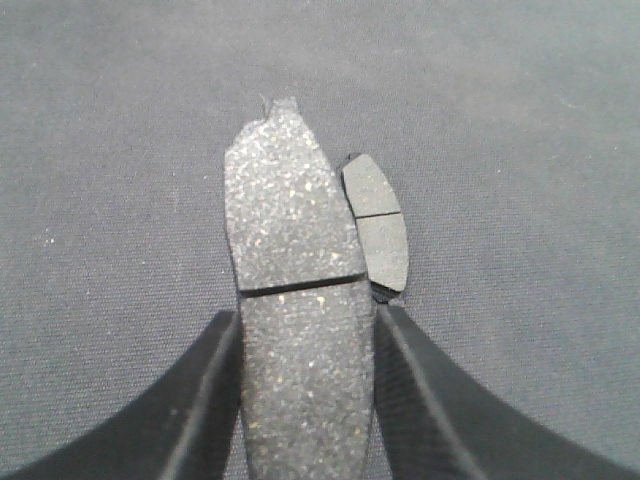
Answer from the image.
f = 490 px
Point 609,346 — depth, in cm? 31.8 centimetres
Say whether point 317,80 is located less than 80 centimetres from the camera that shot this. yes
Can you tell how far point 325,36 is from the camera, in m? 0.413 metres
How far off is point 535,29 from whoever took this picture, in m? 0.448 metres
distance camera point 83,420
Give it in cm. 26.5 centimetres
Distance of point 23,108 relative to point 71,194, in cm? 8.1 centimetres
